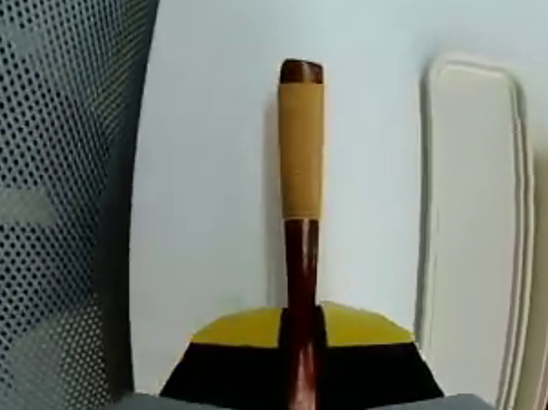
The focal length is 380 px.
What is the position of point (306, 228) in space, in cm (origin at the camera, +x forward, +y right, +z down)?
(12.6, 1.1, 0.8)

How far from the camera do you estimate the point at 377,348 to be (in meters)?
0.089

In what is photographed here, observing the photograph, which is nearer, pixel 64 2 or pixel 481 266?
pixel 64 2

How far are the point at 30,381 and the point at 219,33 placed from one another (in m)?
0.171

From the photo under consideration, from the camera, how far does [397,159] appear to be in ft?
0.509

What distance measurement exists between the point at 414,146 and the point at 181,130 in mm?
98

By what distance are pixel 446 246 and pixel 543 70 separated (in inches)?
4.52

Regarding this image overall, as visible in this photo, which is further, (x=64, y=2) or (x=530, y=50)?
(x=530, y=50)

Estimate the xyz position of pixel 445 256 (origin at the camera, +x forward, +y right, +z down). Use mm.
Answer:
(154, 73, 24)

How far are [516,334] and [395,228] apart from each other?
88mm

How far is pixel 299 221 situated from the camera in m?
0.127

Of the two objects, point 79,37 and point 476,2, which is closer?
point 79,37

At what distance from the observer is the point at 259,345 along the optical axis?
9.2cm

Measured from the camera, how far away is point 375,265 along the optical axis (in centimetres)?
15.3

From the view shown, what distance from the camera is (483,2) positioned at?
0.162 meters

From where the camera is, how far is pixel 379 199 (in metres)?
0.154

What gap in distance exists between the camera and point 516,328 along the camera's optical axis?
0.155 m

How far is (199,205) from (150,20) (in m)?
0.101

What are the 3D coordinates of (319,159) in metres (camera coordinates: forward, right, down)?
(0.127, 0.015, -0.015)

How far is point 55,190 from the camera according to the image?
0.137 metres

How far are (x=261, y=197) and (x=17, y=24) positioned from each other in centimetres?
11.4
